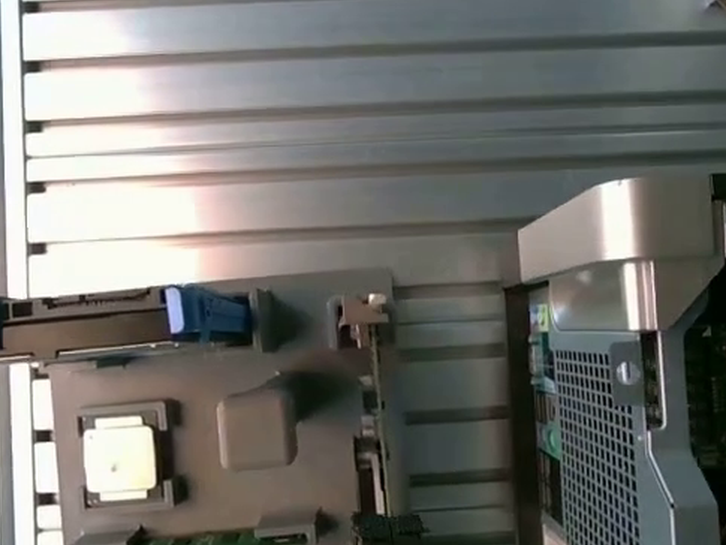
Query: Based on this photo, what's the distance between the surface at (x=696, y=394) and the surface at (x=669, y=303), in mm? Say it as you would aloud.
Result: one hundred seventy-nine millimetres
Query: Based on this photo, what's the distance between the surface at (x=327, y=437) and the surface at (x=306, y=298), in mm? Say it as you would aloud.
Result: eighty-seven millimetres
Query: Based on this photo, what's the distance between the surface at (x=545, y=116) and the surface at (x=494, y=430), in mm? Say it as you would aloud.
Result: two hundred eight millimetres
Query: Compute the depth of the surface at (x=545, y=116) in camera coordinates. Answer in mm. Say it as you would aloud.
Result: three hundred ninety-three millimetres
